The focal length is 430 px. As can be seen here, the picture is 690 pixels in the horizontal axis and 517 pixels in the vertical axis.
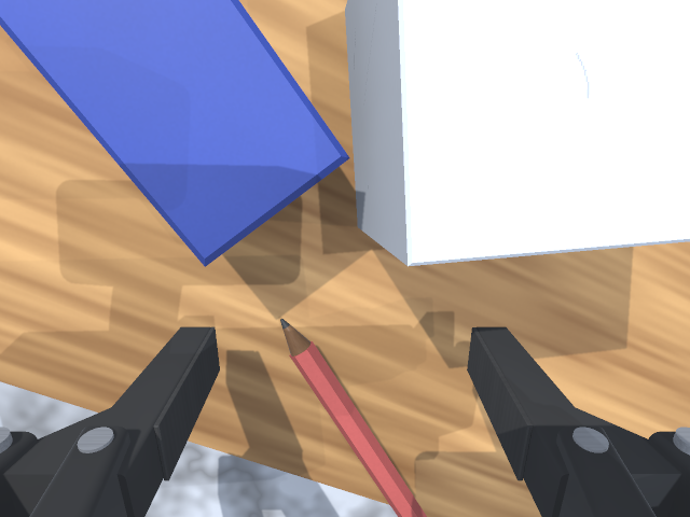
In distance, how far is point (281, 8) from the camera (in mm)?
103

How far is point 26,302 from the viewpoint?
109 millimetres

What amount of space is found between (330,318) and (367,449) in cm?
3.9

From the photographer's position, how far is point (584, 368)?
131 mm

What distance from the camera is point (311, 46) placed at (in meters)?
0.105

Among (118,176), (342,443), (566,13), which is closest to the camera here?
(566,13)

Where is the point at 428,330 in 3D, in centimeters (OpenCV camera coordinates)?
(2.4, 2.1, 12.3)

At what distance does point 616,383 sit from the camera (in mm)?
133

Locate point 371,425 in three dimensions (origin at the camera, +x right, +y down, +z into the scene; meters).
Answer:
(0.008, 0.050, 0.126)

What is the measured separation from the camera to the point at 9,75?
9.9 cm

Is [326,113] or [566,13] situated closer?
[566,13]

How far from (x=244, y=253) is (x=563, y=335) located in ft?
0.317

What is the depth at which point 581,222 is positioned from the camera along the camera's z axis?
2.53 inches

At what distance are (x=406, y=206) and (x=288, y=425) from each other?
8.7 cm

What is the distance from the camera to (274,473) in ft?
0.421

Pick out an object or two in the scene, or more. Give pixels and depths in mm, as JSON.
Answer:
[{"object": "cube", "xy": [519, 125], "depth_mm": 60}, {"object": "pencil", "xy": [350, 423], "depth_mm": 118}, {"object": "block", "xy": [183, 107], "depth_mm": 79}]

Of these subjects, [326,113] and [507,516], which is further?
[507,516]

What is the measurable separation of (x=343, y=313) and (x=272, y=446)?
0.045m
